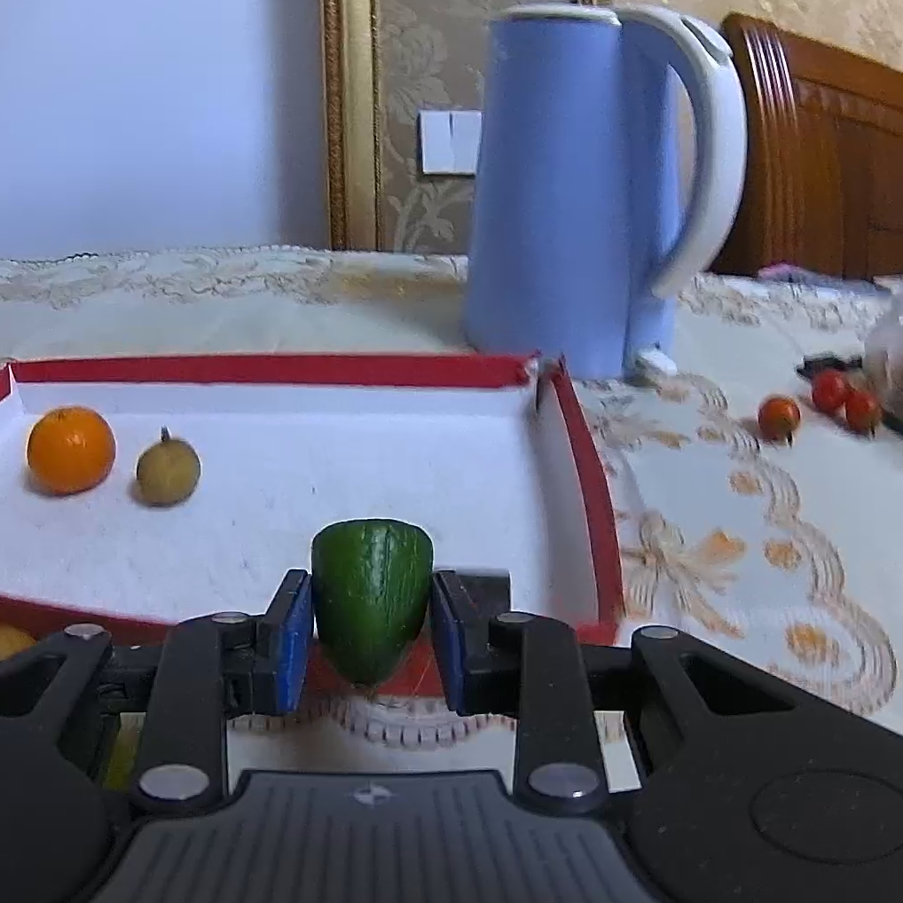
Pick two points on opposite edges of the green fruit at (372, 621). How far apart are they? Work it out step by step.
Actual size ≈ 3.5 cm
Opposite edges: (372, 519), (372, 685)
Apparent size = 685 − 519 = 166 px
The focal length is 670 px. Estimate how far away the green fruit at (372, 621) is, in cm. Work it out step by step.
Depth = focal length × actual size / apparent size = 670 × 3.5 / 166 = 14.1 cm
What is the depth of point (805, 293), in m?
0.590
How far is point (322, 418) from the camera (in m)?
0.359
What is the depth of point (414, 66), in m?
0.826
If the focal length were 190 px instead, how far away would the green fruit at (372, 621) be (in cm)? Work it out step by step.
Depth = focal length × actual size / apparent size = 190 × 3.5 / 166 = 4.0 cm
